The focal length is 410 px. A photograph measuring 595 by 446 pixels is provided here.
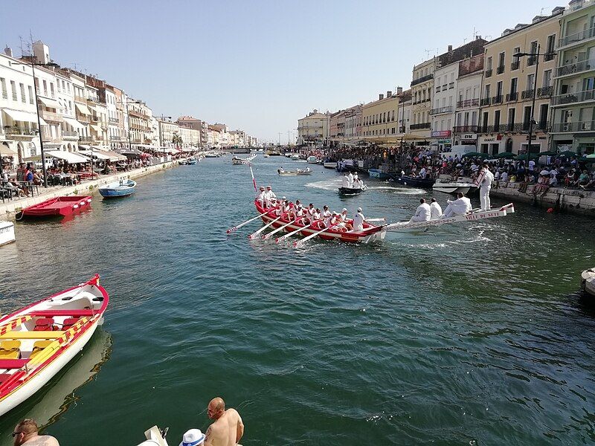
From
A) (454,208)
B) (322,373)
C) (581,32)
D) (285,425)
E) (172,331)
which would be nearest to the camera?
(285,425)

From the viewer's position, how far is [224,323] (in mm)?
11023

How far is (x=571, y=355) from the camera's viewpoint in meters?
9.37

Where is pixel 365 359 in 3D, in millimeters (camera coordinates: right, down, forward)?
(1553, 3115, 9258)

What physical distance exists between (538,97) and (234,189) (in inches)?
1246

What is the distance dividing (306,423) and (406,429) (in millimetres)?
1760

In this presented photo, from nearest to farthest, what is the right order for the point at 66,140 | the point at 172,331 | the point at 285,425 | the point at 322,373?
the point at 285,425, the point at 322,373, the point at 172,331, the point at 66,140

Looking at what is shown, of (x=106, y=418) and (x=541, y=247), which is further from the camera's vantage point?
(x=541, y=247)

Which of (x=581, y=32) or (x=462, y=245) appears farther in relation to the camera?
(x=581, y=32)

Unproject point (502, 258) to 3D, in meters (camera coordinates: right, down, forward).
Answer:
(8.60, 1.48, 17.02)

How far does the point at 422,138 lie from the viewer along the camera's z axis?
56.2 m

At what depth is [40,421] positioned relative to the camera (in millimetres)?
7340

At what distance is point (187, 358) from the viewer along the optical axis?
934 centimetres

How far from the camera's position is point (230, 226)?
24125 millimetres

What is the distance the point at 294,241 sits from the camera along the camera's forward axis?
19625 mm

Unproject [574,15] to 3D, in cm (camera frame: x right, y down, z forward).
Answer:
(2350, -1757, 3441)

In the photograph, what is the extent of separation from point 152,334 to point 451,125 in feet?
167

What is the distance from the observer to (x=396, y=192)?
39844 millimetres

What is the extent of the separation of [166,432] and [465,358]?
658cm

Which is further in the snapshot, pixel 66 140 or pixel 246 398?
pixel 66 140

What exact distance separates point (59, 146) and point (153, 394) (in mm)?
36270

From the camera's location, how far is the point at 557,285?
13742mm

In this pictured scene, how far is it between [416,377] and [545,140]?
123 ft
